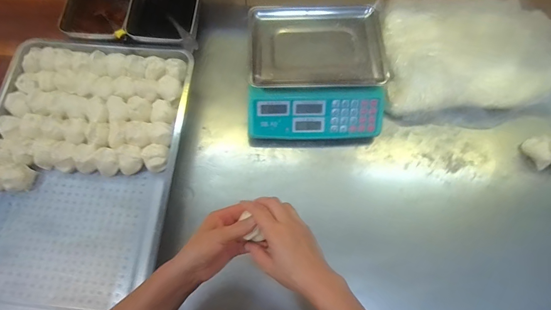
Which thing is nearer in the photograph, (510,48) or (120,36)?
(120,36)

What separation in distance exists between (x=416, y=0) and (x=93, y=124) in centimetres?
75.7

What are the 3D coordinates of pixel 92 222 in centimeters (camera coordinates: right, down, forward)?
(-34.2, 12.5, 56.4)

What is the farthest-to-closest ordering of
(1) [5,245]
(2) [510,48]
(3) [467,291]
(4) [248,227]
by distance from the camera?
(2) [510,48] > (3) [467,291] > (1) [5,245] > (4) [248,227]

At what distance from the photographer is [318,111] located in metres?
0.653

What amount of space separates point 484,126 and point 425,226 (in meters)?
0.266

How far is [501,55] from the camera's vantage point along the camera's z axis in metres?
0.734

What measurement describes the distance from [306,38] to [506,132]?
0.472 m

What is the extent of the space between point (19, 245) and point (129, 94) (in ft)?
1.122

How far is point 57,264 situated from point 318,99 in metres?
0.569

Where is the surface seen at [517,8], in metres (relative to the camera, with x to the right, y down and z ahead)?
(0.541, -0.326, 0.786)

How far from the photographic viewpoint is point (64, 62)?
0.640 m

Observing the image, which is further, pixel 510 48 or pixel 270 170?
pixel 510 48

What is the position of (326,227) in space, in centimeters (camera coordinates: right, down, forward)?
(10.6, 15.4, 67.2)

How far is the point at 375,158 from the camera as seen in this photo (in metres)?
0.681

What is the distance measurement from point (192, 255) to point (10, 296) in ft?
1.191

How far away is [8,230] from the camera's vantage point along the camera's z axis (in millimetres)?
536

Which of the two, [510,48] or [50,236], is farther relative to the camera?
[510,48]

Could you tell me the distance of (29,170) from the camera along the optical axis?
567mm

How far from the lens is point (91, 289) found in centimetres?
50.9

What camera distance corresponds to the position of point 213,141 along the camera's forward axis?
2.193 ft

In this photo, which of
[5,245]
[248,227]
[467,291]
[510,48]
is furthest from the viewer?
[510,48]

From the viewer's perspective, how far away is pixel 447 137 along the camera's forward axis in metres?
0.712
